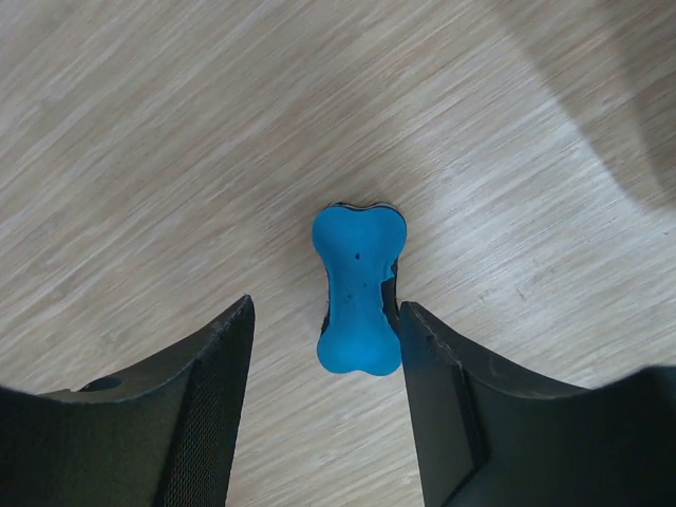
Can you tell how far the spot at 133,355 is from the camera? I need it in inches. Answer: 8 in.
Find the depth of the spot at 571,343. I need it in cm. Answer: 19 cm.
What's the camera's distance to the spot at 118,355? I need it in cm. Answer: 21 cm.
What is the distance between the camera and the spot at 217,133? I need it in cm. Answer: 18 cm.
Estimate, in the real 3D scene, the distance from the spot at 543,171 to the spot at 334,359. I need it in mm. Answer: 118 mm.
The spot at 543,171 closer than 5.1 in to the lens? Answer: No.
